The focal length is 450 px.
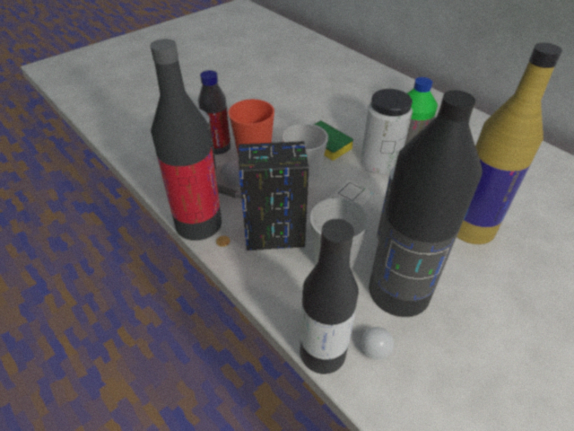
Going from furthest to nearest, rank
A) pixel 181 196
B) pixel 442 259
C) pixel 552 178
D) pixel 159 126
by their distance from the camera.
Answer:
pixel 552 178
pixel 181 196
pixel 159 126
pixel 442 259

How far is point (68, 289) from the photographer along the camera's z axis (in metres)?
1.390

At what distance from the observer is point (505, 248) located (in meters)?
0.705

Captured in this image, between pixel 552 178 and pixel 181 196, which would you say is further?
pixel 552 178

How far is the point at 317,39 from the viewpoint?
1215 millimetres

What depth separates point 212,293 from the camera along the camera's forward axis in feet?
4.535

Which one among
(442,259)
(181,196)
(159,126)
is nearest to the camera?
(442,259)

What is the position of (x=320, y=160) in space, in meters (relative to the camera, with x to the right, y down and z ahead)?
(0.058, -0.095, 0.784)

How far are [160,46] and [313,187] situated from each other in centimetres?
37.0

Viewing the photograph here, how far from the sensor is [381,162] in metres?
0.803

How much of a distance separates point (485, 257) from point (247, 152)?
0.395 metres

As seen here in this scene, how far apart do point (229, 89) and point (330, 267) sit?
2.327 feet

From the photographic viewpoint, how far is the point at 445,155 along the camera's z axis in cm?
44.2

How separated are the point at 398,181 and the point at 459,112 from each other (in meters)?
0.097

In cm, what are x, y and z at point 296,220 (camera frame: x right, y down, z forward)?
(1.4, 0.7, 66.0)

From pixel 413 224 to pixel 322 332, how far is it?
0.154 metres

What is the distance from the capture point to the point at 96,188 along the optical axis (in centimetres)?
171.2

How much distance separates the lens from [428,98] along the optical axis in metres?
0.790

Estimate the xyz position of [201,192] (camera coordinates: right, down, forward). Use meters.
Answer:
(-0.122, -0.033, 0.649)

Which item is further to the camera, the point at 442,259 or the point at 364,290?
the point at 364,290

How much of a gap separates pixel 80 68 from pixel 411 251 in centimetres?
94.9

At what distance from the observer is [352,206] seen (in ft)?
2.102

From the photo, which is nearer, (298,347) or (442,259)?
(442,259)
